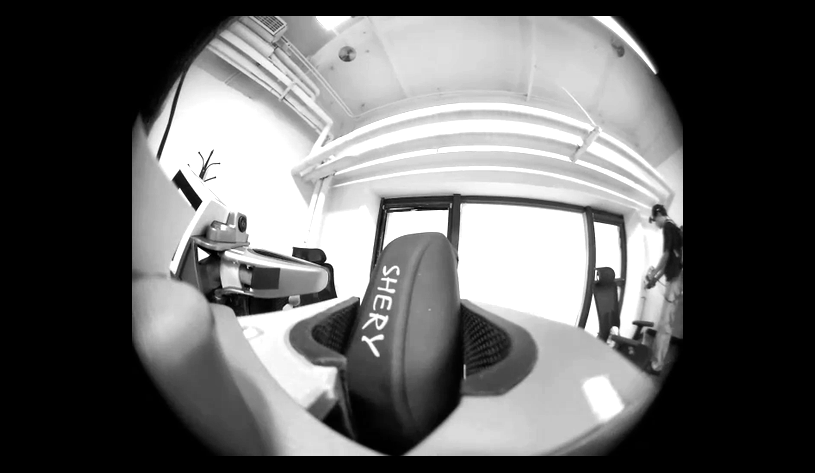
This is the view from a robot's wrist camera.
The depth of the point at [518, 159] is 0.89 meters.
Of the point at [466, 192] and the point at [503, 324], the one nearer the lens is the point at [503, 324].
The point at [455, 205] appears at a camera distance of 1.31 meters.
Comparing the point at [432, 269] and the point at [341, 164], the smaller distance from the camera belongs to the point at [432, 269].
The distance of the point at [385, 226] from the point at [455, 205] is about 0.88 meters.
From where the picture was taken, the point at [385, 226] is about 1.64 meters away.
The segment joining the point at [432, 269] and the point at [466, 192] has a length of 1.40 meters.
